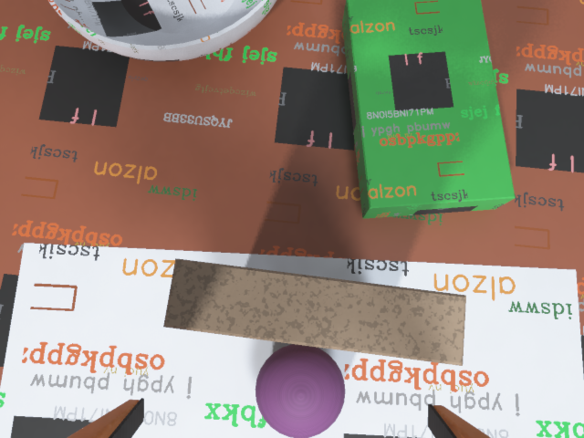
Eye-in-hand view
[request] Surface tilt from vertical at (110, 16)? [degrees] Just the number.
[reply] 62
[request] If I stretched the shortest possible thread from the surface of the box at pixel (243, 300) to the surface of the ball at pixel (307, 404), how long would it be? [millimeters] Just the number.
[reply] 4
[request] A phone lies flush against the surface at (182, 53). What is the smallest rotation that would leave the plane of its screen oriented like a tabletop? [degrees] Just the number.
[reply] 83
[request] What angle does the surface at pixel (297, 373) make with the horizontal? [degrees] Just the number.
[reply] 25
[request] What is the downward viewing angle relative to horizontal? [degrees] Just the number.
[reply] 78
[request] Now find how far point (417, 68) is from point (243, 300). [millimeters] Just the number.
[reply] 216
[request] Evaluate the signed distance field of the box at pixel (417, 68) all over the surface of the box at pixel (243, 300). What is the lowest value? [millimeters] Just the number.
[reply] 56
